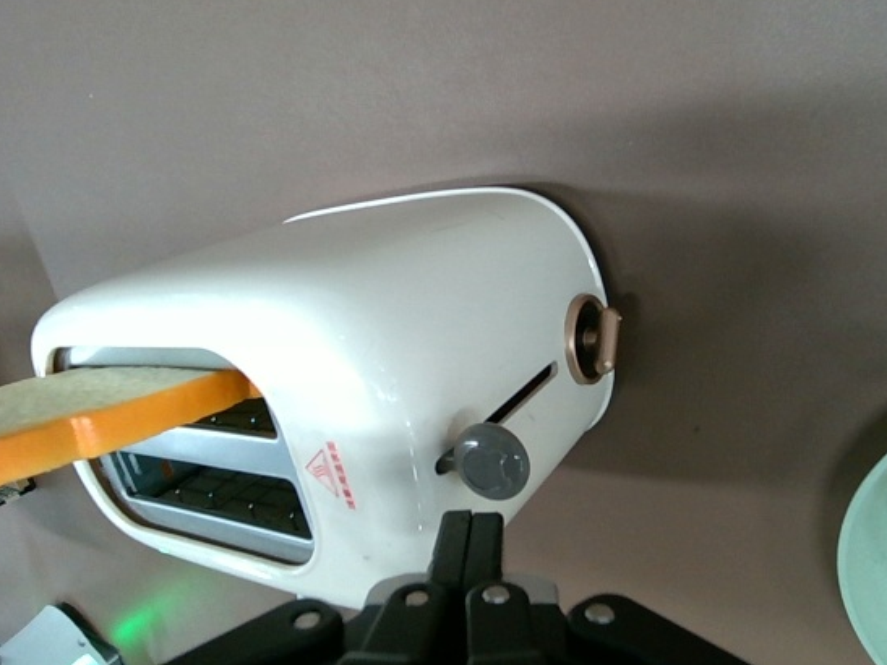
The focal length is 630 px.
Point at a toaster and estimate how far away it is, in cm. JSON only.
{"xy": [411, 331], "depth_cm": 19.3}
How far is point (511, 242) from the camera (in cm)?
25.2
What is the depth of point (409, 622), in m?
0.102
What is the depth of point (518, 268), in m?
0.246
